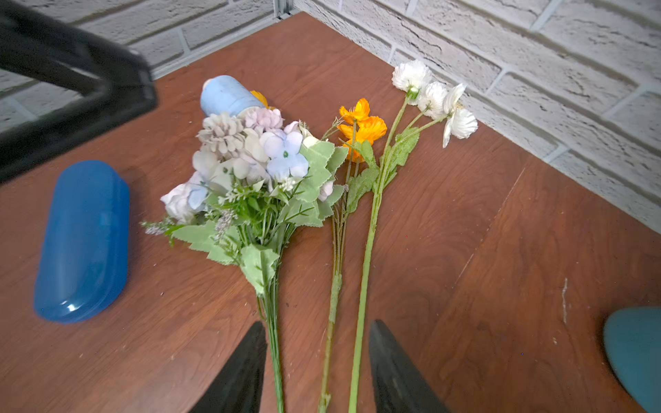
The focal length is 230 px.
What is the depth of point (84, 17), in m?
0.338
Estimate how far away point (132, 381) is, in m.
0.205
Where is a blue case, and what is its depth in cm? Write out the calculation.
Location: (81, 278)
Edges: (72, 322), (104, 162)
Size in pixels = sqrt((104 - 72)^2 + (322 - 162)^2) = 163 px
True size: about 15.4 cm
Distance = focal length * true size / size in pixels = 230 * 15.4 / 163 = 21.7 cm
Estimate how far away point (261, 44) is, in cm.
44.9
